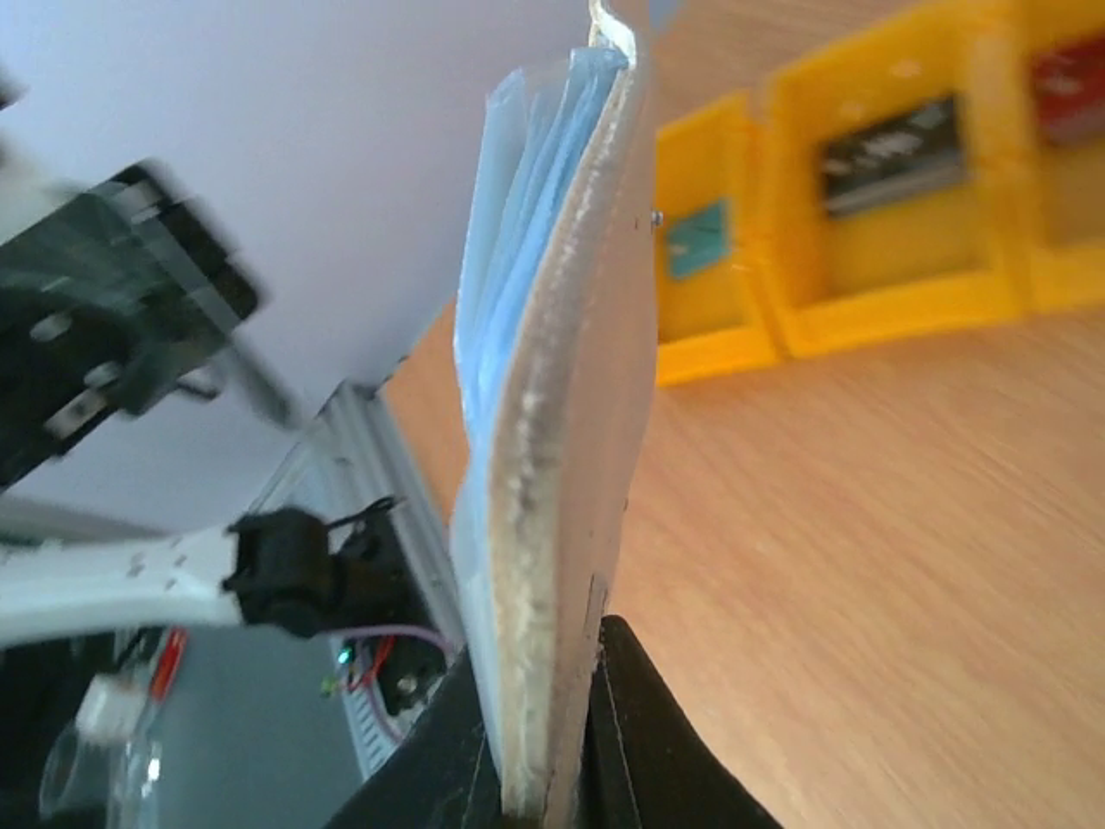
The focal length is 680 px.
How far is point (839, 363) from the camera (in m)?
0.411
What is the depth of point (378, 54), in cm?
63.3
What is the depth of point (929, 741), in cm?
31.2
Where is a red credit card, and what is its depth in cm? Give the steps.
Location: (1067, 76)
Opposite edges: (1067, 45), (1067, 142)
Apparent span = 142 - 45 = 97 px
True span ~ 5.4 cm
Distance = focal length * true span / apparent span = 680 * 5.4 / 97 = 37.9 cm
